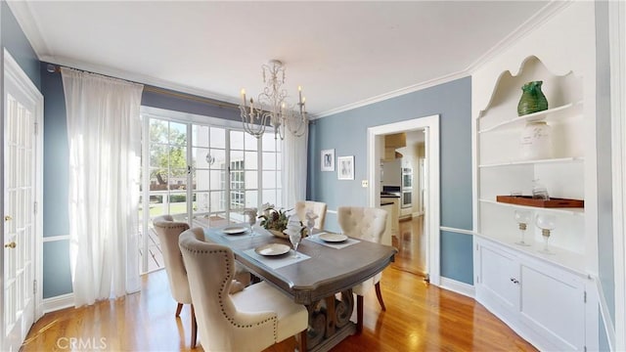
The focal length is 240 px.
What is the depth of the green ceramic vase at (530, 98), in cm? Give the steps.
Opposite edges: (532, 81), (532, 113)
Actual size ≈ 26.5 cm
Size in the image = 113 - 81 = 32 px
Distance = focal length × actual size / size in the image = 240 × 26.5 / 32 = 198.8 cm
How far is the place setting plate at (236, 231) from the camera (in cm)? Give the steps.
Opposite edges: (222, 231), (247, 230)
Actual size ≈ 25.2 cm
Size in the image = √((247 - 222)² + (231 - 230)²) = 25 px
Distance = focal length × actual size / size in the image = 240 × 25.2 / 25 = 241.9 cm
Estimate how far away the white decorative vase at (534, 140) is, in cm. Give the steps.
Opposite edges: (536, 121), (536, 160)
Actual size ≈ 31.1 cm
Size in the image = 160 - 121 = 39 px
Distance = focal length × actual size / size in the image = 240 × 31.1 / 39 = 191.4 cm
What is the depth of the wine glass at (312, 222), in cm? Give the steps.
Opposite edges: (314, 213), (307, 233)
Actual size ≈ 17.5 cm
Size in the image = √((314 - 307)² + (233 - 213)²) = 21 px
Distance = focal length × actual size / size in the image = 240 × 17.5 / 21 = 200.0 cm
